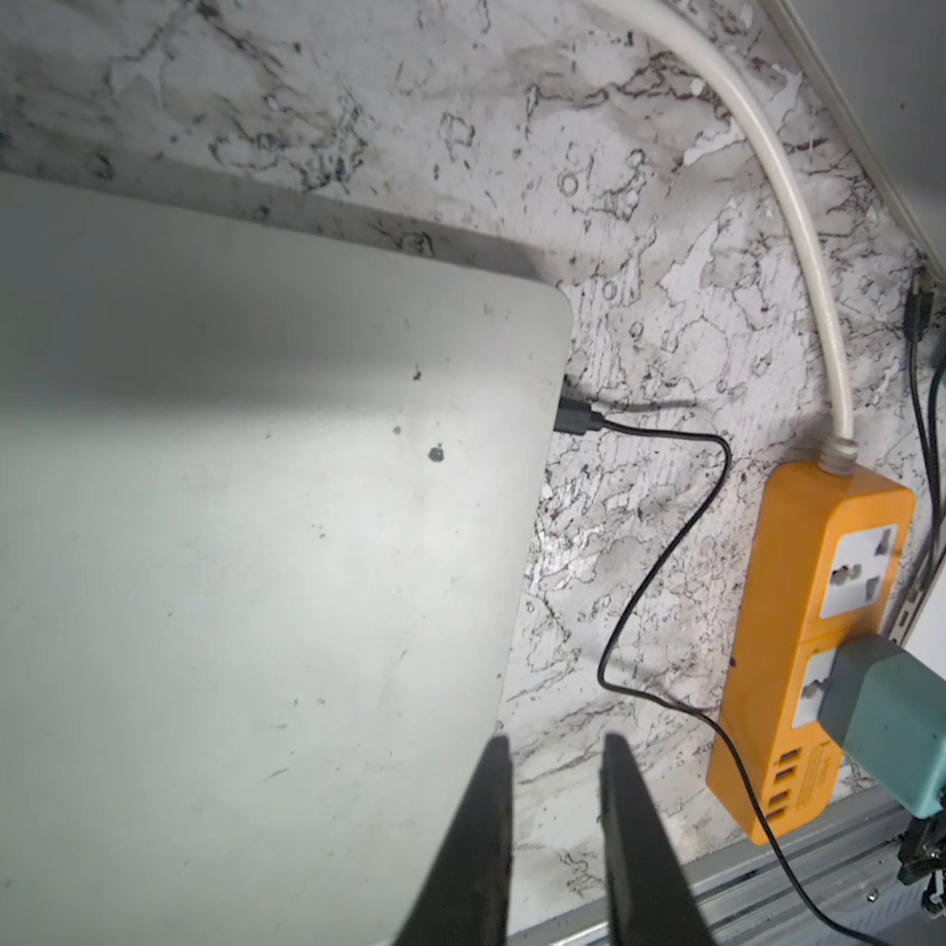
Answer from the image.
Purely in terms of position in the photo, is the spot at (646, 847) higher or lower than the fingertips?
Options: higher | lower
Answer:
lower
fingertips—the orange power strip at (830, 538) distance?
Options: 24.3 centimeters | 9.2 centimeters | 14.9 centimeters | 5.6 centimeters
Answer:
14.9 centimeters
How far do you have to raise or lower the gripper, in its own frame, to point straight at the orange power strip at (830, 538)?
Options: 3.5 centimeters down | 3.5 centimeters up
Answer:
3.5 centimeters down
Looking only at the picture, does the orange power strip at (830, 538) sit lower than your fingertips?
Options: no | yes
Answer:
no
